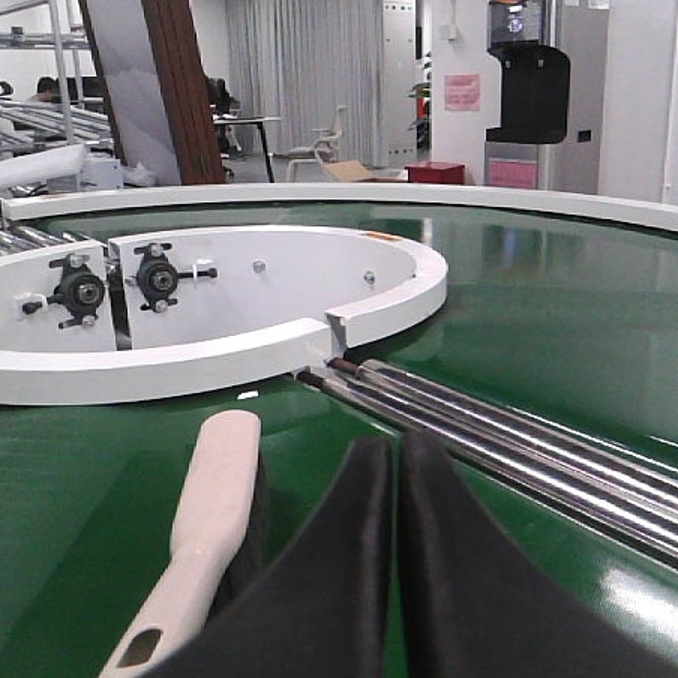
For the tool tip to get to the broom located at <210, 492>, move it 9.0 centimeters to the left, 16.1 centimeters down and 22.3 centimeters forward.
Measured along the approach axis, the fingertips are short of the rollers located at <584, 464> by 33.8 centimeters.
Compared with the fingertips, the rollers located at <584, 464> sits off to the side by 13.9 centimeters to the right.
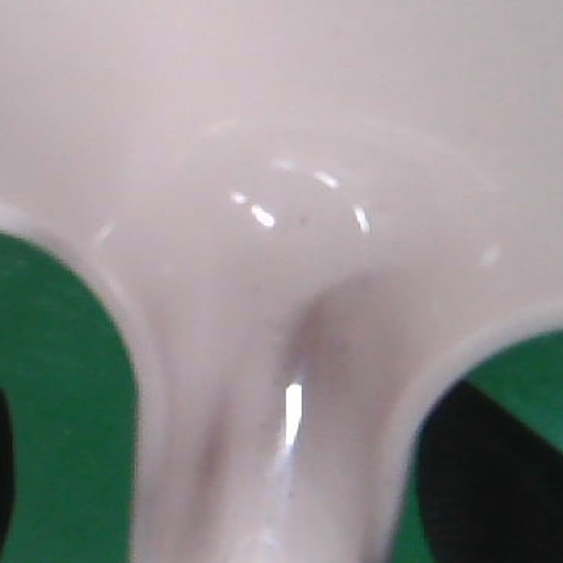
For the tool tip to get to the handle located at <265, 495>, move it 0.7 centimeters to the right, 0.2 centimeters down and 1.2 centimeters back.
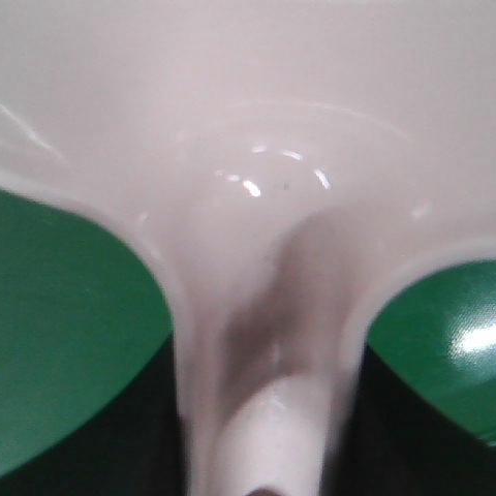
For the tool tip to get to the dustpan located at <275, 155>, move it 0.4 centimeters to the right, 4.4 centimeters up and 1.5 centimeters forward.
